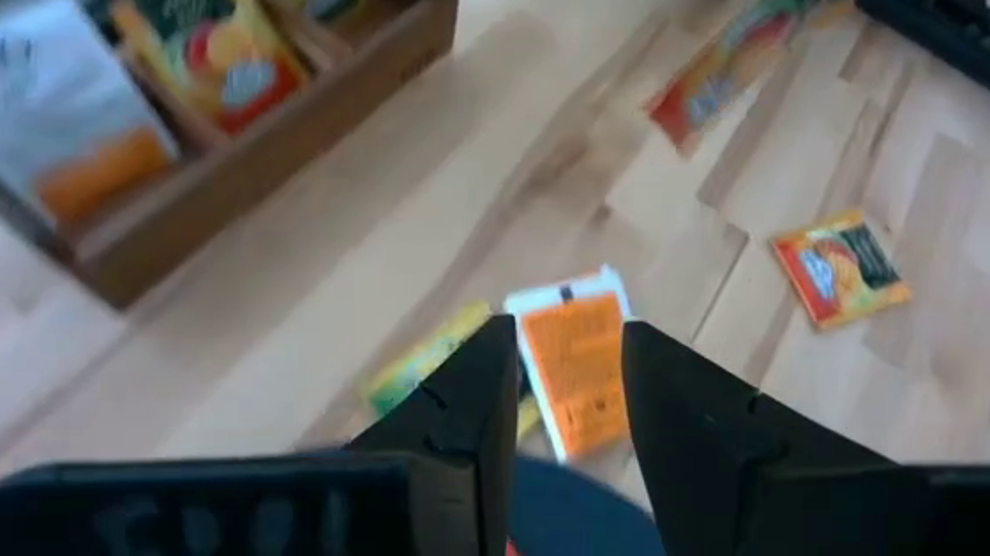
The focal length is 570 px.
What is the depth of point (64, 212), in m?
0.26
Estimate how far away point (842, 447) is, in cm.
6.2
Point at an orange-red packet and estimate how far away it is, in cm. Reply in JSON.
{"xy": [844, 276], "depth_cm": 35.6}
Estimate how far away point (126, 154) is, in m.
0.27
